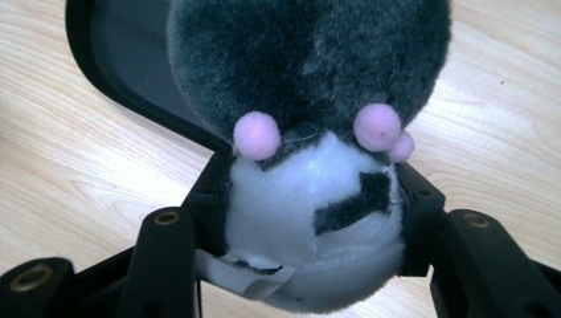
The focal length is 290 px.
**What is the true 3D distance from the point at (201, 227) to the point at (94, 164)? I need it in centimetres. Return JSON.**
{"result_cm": 25.1}

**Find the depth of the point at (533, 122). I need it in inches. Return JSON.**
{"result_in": 9.7}

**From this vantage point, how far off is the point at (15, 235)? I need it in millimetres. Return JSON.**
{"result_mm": 283}

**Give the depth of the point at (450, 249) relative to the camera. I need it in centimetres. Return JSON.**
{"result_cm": 6.6}

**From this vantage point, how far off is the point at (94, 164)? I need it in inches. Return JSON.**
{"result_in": 10.8}

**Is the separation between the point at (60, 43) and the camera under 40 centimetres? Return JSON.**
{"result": true}

